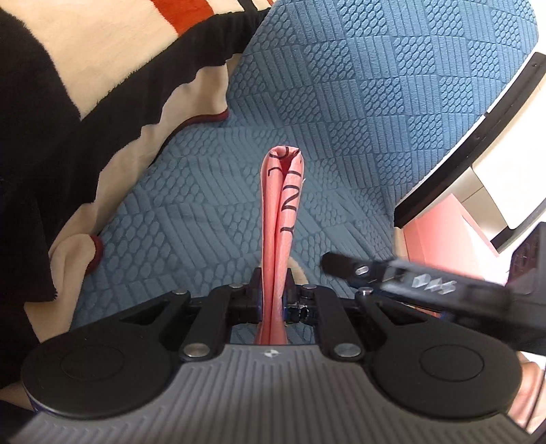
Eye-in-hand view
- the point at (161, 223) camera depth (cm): 22.1
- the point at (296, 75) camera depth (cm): 33.3
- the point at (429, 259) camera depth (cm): 37.5
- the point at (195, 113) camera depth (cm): 31.7
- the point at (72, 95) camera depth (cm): 9.1
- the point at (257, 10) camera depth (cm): 35.6
